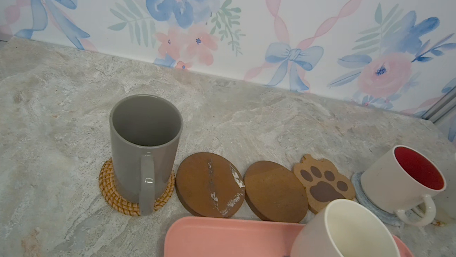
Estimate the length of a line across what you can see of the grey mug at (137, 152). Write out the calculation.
Real size ~ 13.0 cm
Edges: (126, 199), (152, 95)
Size in pixels = sqrt((152 - 126)**2 + (199 - 95)**2) = 107 px
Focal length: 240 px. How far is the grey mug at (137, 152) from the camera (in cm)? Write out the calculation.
Distance = focal length * real size / size in pixels = 240 * 13.0 / 107 = 29.2 cm
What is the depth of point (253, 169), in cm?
40.2
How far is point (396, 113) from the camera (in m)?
0.726
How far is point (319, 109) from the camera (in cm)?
58.9
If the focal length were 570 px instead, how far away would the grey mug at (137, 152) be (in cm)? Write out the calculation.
Distance = focal length * real size / size in pixels = 570 * 13.0 / 107 = 69.3 cm
